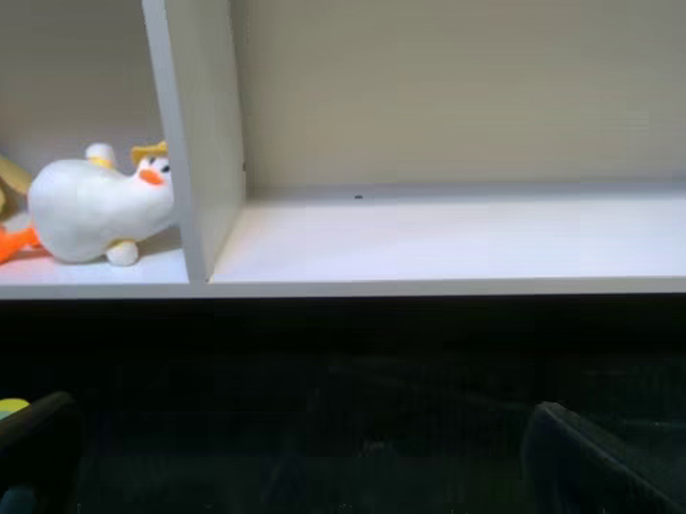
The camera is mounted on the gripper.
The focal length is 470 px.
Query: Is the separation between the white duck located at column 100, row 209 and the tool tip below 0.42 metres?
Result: Yes.
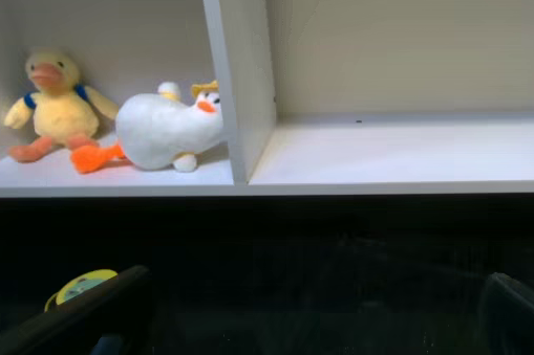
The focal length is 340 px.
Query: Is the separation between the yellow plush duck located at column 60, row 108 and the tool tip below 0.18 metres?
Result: No.
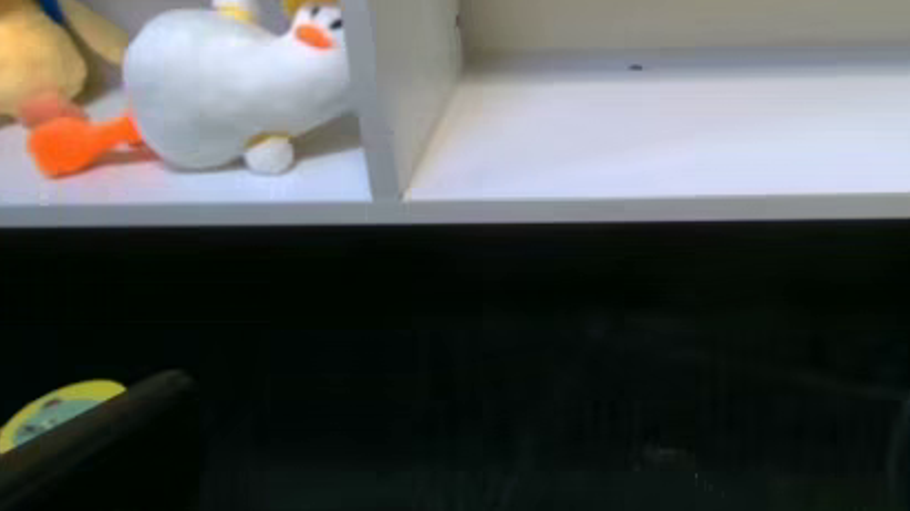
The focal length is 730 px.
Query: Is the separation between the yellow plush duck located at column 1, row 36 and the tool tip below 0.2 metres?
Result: No.
